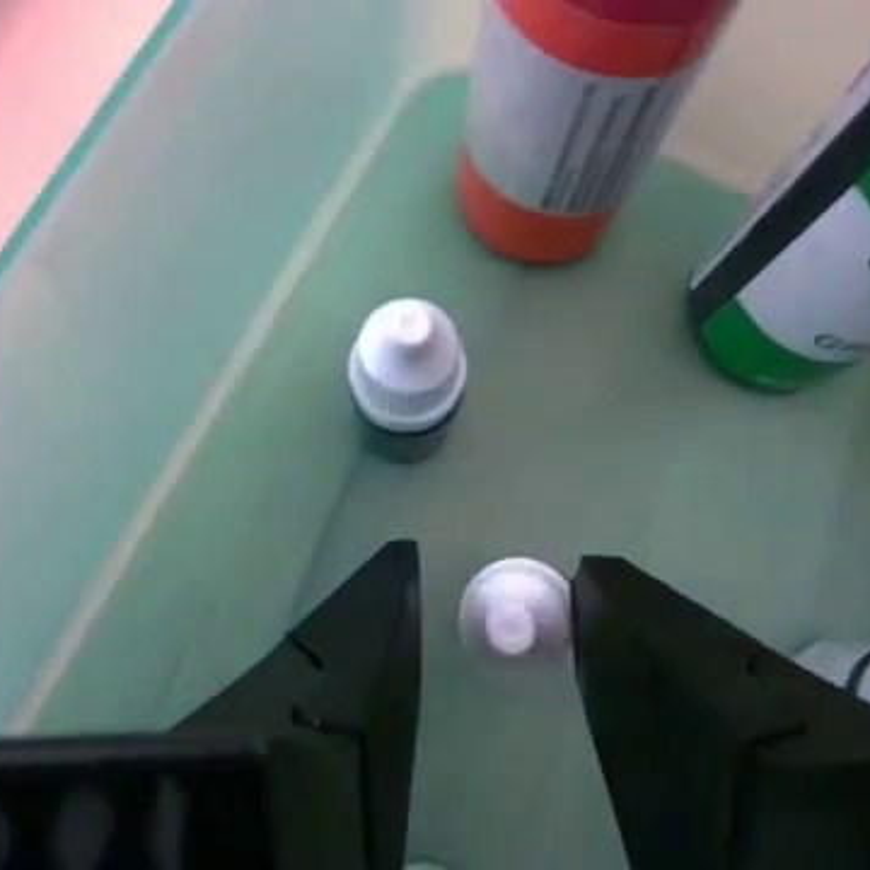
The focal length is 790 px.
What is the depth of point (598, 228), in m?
0.145
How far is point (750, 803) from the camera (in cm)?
6.0
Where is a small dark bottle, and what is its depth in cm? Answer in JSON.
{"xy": [409, 354], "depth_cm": 10.7}
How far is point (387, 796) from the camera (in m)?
0.071
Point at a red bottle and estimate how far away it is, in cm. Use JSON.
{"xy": [586, 61], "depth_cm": 10.2}
